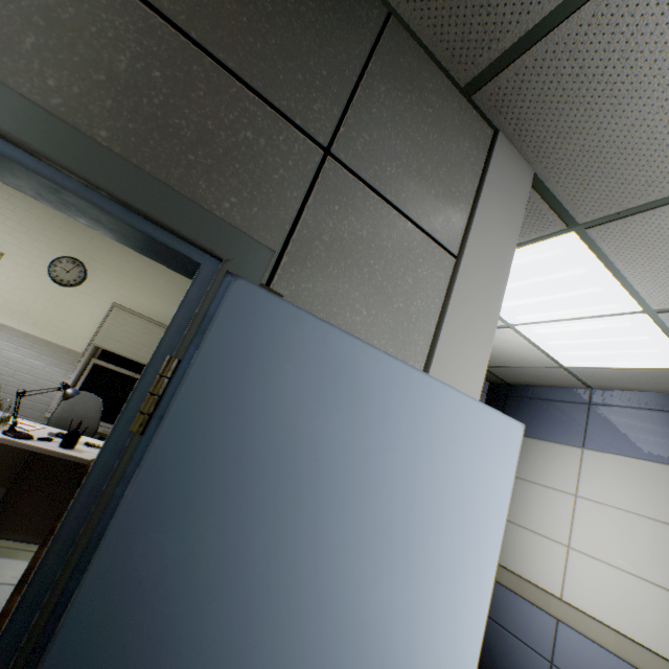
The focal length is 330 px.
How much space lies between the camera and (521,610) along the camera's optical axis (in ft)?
11.3

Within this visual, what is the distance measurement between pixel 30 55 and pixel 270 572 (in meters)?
1.26

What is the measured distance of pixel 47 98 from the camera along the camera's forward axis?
2.41ft

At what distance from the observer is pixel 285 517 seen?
31.1 inches

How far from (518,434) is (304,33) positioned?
1504 mm

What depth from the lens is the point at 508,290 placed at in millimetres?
2625

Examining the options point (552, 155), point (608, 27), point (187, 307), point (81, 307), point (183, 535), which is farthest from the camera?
point (81, 307)

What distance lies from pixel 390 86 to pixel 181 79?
0.76 metres

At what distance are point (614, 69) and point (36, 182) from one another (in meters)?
1.81

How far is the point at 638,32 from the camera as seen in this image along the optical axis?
42.4 inches

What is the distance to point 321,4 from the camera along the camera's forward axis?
112 cm

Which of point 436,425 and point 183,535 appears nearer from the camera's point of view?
point 183,535

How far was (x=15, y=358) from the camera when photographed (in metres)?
4.40

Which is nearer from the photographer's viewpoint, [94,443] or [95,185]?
[95,185]

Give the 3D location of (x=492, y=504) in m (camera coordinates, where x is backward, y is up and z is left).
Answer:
(-1.07, -0.54, -0.51)

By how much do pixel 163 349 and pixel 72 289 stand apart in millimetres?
5201

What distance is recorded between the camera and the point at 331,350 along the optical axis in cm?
89

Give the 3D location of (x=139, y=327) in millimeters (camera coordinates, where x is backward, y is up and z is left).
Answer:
(-5074, 103, 2957)

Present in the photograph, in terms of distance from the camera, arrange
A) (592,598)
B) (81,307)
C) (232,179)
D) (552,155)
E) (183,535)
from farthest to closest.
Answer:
1. (81,307)
2. (592,598)
3. (552,155)
4. (232,179)
5. (183,535)

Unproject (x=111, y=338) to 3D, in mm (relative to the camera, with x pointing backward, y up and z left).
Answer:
(-4891, -53, 3263)

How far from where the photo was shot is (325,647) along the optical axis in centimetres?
80

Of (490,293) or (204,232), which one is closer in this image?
(204,232)

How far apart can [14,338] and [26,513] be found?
9.11 ft
